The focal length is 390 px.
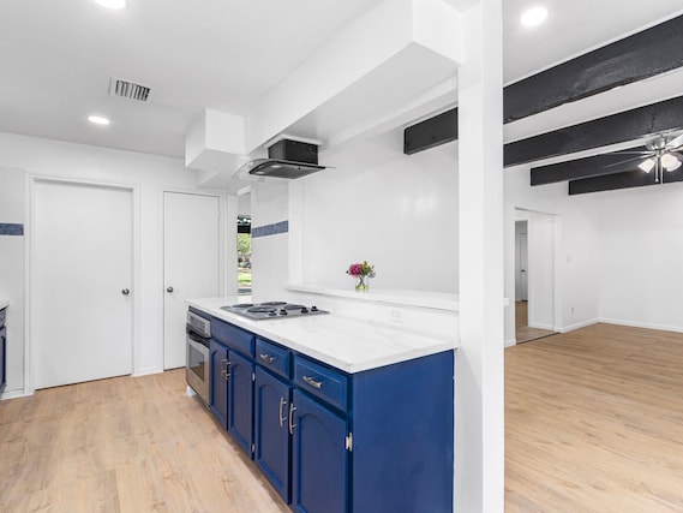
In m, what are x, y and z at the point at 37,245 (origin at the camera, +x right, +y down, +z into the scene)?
(-2.96, -0.11, 3.87)

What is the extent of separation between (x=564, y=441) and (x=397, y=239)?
2.29 meters

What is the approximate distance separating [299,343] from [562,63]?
8.62 feet

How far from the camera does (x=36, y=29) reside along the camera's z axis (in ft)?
6.78

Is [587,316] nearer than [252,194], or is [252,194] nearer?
[252,194]

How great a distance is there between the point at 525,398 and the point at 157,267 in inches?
158

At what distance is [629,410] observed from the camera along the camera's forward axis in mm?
3153

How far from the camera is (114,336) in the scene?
4.26m

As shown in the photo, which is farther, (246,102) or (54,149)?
(54,149)

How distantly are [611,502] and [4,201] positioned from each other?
513 cm

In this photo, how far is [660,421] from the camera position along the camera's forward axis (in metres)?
2.94

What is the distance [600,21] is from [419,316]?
193 centimetres

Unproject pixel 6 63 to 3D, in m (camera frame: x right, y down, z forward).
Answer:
(-2.02, -1.17, 2.41)

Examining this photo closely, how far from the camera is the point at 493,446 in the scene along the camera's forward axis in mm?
1738

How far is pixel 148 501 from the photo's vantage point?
2094 millimetres

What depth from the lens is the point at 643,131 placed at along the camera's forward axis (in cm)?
350

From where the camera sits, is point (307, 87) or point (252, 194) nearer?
point (307, 87)

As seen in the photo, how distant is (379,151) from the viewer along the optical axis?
3992mm

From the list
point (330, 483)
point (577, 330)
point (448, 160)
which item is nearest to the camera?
point (330, 483)

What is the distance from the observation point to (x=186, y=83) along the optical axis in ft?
8.75

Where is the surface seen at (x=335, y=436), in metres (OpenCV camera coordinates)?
(-0.02, 0.71, 1.52)

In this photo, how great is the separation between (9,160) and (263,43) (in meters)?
3.07

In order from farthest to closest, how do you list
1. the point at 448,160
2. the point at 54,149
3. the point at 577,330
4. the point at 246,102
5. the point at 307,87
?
the point at 577,330 → the point at 448,160 → the point at 54,149 → the point at 246,102 → the point at 307,87
